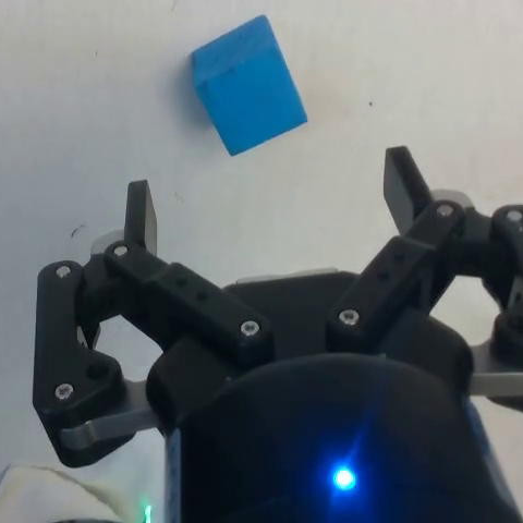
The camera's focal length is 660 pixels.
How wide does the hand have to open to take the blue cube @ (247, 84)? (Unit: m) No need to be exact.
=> Maybe 0.05 metres.
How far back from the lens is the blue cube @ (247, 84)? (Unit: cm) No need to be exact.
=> It's 36 centimetres away.
